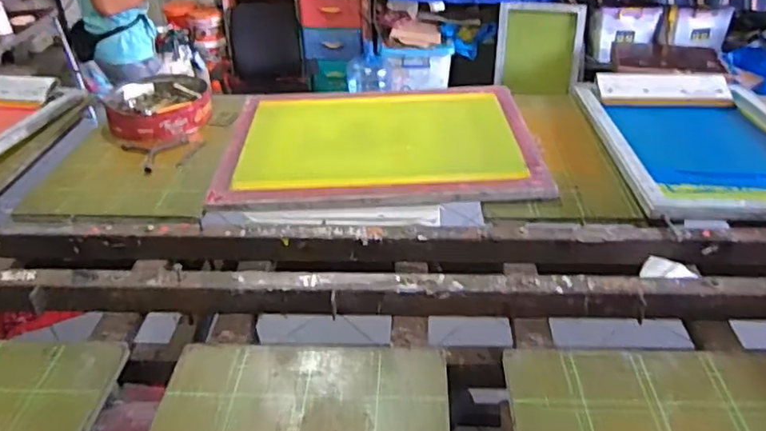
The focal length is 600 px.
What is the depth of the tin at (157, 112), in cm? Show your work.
Edges: (106, 122), (211, 100)
Real span: about 28.4 cm
Apparent span = sqrt((211 - 106)^2 + (122 - 100)^2) = 107 px
Depth = focal length * real span / apparent span = 600 * 28.4 / 107 = 159.3 cm
